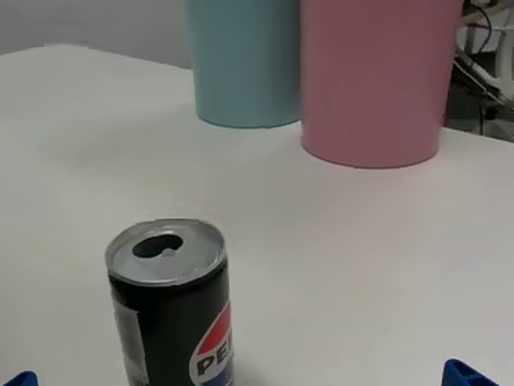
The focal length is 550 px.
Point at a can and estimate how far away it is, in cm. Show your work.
Location: (172, 332)
Opposite edges: (122, 345), (231, 327)
Size in the image = sqrt((231 - 122)^2 + (345 - 327)^2) = 110 px
Real size ≈ 4.9 cm
Distance = focal length * real size / size in the image = 550 * 4.9 / 110 = 24.5 cm
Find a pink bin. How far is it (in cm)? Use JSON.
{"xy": [376, 36], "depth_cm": 47.9}
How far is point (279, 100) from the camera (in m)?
0.647
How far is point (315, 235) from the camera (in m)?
0.438
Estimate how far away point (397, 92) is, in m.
0.503
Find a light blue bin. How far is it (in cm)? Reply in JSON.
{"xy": [243, 18], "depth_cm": 59.3}
